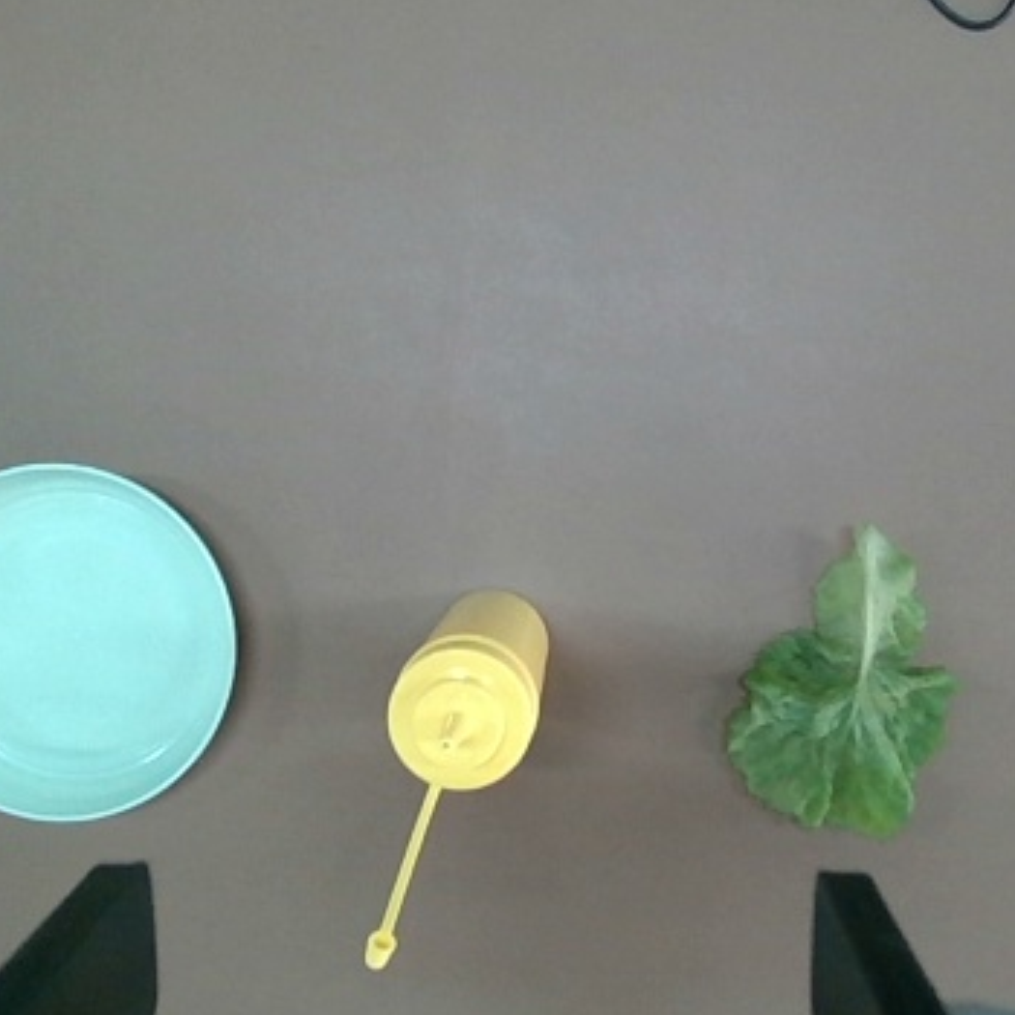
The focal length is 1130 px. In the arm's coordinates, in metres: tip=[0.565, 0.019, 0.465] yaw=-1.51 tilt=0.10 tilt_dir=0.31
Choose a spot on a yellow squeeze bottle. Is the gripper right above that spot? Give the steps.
Yellow squeeze bottle: at (468, 691)
Spot straight below the gripper: (563, 582)
Gap right in the picture ≈ -0.036 m
Gap up in the picture ≈ -0.027 m
Picture right, in the arm's axes = (cos(yaw), sin(yaw)) = (cos(-1.51), sin(-1.51)) = (0.061, -0.998)
Picture up, in the arm's axes = (-sin(yaw), cos(yaw)) = (0.998, 0.061)
Move = gap right × picture right + gap up × picture up = -0.036 × (0.061, -0.998) + (-0.027) × (0.998, 0.061) = (-0.029, 0.034) m
Target = tip + move = (0.565, 0.019) + (-0.029, 0.034) = (0.536, 0.053) m
Distance to move = √((-0.029)² + 0.034²) = 0.045 m
Lined up (within 0.02 m)? 0.045 ≥ 0.02, so no
